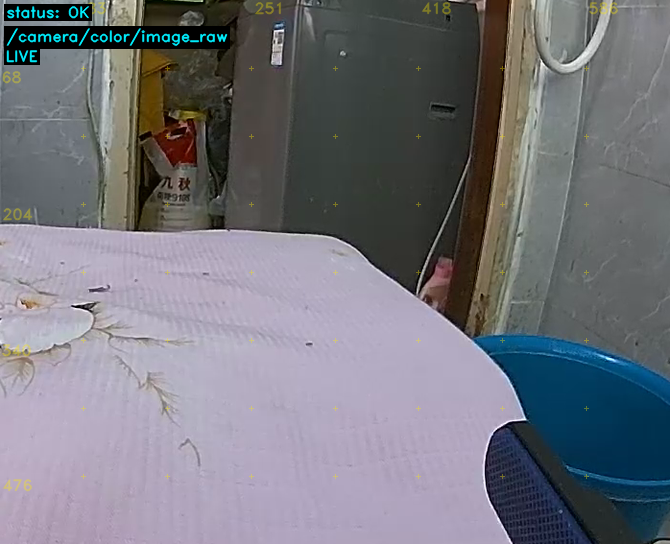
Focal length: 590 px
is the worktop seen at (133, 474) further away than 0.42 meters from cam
no
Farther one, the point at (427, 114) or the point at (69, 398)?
It's the point at (427, 114).
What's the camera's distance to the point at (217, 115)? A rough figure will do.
The depth is 1.77 meters.
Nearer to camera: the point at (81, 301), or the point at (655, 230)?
Pretty sure it's the point at (81, 301).
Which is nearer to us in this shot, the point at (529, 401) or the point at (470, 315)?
the point at (529, 401)
